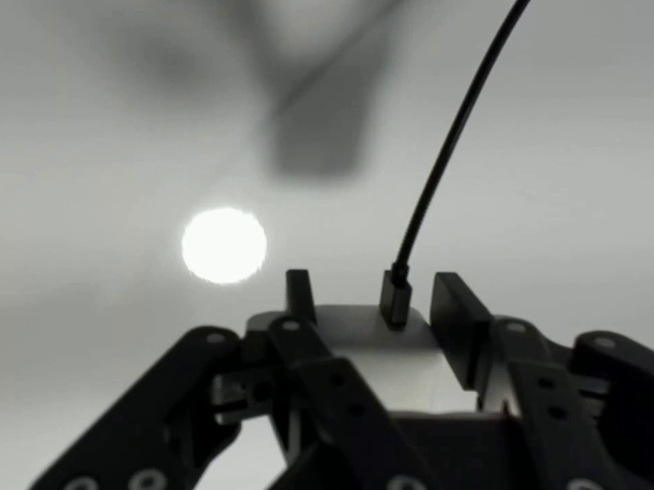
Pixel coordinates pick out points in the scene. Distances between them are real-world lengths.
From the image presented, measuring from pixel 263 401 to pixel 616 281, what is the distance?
0.922ft

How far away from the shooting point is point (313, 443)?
92 mm

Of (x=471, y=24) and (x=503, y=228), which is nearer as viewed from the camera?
(x=471, y=24)

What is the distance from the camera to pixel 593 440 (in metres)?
0.083

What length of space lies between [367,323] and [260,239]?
0.328 feet

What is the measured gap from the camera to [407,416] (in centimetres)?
9.8

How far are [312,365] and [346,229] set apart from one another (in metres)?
0.161

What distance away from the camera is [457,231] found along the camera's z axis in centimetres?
27.6

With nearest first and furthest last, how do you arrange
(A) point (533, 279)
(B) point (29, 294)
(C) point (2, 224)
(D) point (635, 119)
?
(C) point (2, 224) < (B) point (29, 294) < (D) point (635, 119) < (A) point (533, 279)

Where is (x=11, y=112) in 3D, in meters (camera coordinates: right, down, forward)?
(-0.127, -0.053, 0.193)

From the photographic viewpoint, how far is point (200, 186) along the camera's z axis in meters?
0.227

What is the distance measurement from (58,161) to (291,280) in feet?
0.413

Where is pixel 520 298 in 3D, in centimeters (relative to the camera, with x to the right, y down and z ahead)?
(11.6, 3.3, 31.3)

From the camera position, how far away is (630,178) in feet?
0.923

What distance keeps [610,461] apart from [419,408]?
0.092 m

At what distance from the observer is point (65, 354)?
0.261 meters

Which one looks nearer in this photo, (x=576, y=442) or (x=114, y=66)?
(x=576, y=442)

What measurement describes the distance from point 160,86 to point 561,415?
18.2cm

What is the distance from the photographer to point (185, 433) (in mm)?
93

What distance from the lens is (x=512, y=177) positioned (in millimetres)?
265

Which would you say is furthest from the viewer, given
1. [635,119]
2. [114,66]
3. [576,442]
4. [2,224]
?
[635,119]

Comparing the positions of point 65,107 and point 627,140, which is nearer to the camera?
point 65,107

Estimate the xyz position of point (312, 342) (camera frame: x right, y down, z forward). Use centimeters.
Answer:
(-0.4, 2.3, 11.8)
